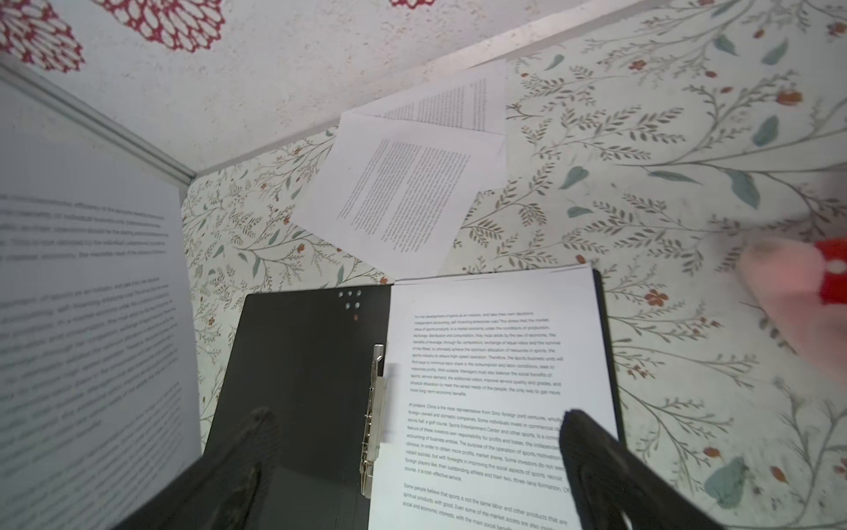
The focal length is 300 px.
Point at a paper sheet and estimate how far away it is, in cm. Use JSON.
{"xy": [495, 352], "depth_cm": 28.3}
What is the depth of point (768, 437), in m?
0.193
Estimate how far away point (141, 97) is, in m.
0.579
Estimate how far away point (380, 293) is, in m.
0.363
